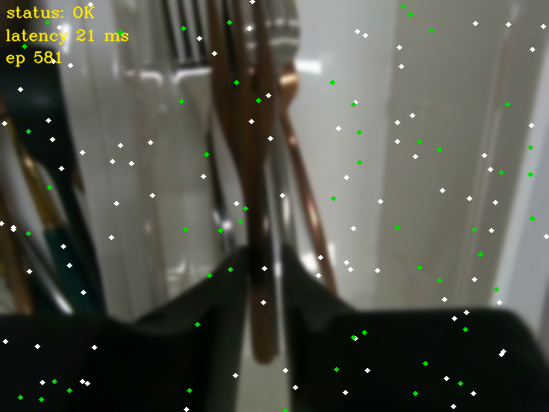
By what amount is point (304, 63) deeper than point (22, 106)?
47mm
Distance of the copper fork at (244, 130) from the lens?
137mm
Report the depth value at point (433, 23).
157mm
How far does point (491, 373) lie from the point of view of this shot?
30mm
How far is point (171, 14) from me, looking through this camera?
157mm
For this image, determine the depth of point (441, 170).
164mm
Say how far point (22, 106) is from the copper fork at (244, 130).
90mm
